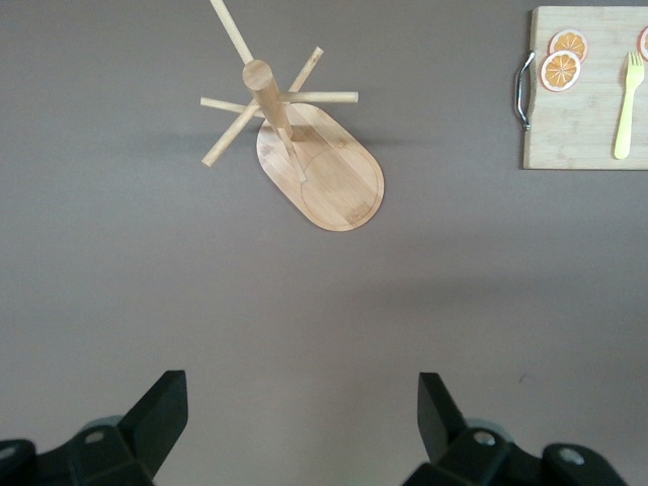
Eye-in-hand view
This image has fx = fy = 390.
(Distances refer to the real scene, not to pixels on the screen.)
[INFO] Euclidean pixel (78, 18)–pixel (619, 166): 85 cm
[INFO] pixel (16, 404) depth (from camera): 64 cm
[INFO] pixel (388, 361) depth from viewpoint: 65 cm
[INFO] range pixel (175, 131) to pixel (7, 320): 41 cm
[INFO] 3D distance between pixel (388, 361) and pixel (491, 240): 26 cm
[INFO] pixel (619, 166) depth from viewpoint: 61 cm
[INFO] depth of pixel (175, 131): 60 cm
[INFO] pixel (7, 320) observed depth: 62 cm
